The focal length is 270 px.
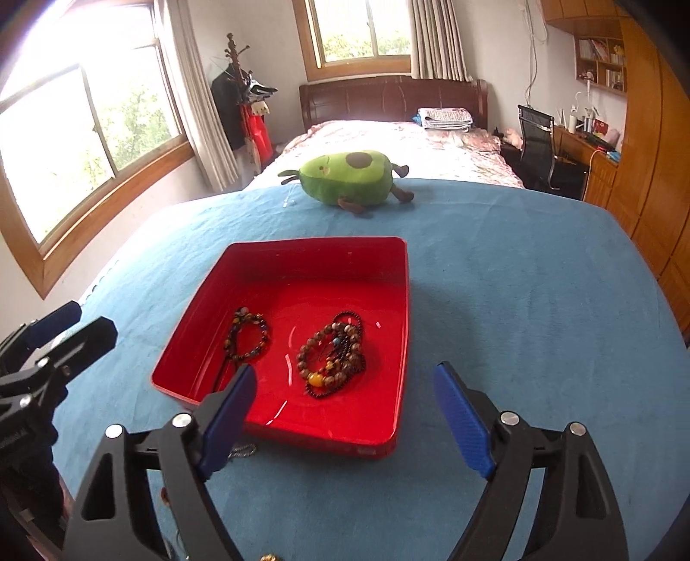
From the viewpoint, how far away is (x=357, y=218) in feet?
1.541

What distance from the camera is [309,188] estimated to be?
0.493 metres

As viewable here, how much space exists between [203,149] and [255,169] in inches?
25.22

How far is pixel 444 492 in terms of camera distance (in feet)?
0.568

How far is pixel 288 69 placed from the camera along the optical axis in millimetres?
1931

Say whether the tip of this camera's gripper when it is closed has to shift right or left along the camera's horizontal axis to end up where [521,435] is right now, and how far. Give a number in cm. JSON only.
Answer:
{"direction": "right", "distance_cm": 5.4}

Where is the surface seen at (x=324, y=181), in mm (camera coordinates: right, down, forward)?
(-37, -212, 463)

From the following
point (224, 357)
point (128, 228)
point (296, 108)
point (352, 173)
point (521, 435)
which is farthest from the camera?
point (296, 108)

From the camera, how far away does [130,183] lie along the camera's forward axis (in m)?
1.126

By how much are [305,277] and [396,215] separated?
0.206 metres

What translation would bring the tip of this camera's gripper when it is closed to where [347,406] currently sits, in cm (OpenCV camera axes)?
(0.2, 7.5, 11.8)

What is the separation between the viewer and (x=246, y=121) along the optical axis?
1.836 m

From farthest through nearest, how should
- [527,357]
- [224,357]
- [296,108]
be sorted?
[296,108] → [224,357] → [527,357]

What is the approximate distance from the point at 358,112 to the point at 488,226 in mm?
2404

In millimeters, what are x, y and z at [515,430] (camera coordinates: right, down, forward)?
(54, 43, 63)

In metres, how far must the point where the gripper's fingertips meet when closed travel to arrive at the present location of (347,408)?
0.140

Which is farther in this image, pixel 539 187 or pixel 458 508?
pixel 539 187

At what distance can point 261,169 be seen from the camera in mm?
2126

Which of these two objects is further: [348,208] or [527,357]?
[348,208]

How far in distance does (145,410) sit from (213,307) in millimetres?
180

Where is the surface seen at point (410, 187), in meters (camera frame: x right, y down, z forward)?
(0.143, -0.235, 0.533)

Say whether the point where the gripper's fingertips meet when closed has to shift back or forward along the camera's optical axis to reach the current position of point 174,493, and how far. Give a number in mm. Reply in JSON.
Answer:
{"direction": "back", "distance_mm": 93}

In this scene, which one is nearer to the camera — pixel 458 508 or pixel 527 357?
pixel 458 508

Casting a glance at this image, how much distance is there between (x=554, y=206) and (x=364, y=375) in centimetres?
56.7

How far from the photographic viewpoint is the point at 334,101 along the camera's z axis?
211.1cm

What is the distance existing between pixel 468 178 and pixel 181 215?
1388 millimetres

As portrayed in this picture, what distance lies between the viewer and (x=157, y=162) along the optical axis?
50.74 inches
